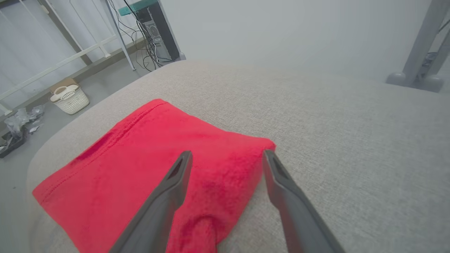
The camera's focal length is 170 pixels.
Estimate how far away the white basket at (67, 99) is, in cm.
103.2
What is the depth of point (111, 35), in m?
1.60
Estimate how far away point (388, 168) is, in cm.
14.5
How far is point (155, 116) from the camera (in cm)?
22.6
